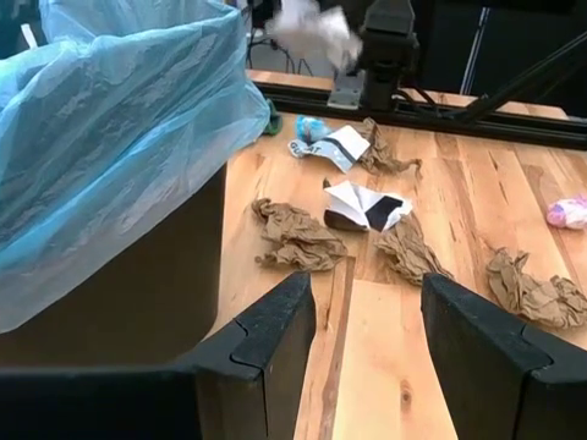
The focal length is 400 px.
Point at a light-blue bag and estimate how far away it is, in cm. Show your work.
Location: (93, 126)
Edges: (1, 61), (139, 237)
Size in pixels = √((139 - 1)² + (237 - 61)²) = 224 px
Actual size ≈ 7.7 cm
Depth = focal length × actual size / size in pixels = 400 × 7.7 / 224 = 13.8 cm
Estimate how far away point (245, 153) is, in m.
0.551
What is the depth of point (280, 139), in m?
0.591
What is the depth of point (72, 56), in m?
0.131
